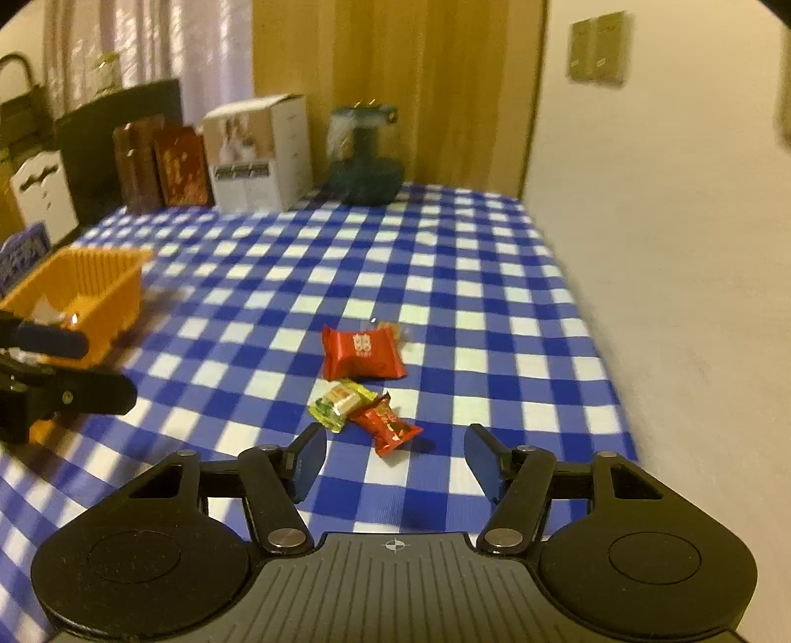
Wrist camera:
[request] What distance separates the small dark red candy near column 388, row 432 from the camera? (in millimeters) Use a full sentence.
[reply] Along the camera's viewing axis, the small dark red candy near column 388, row 432 is 238 millimeters out.
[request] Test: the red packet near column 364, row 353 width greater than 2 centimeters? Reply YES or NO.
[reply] YES
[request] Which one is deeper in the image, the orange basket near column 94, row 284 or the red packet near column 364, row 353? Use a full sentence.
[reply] Ranking the red packet near column 364, row 353 and the orange basket near column 94, row 284 by depth, the farther comes out as the orange basket.
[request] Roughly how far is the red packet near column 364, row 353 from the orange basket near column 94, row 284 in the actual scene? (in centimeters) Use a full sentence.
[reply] The orange basket near column 94, row 284 lies at a distance from the red packet near column 364, row 353 of about 40.1 centimeters.
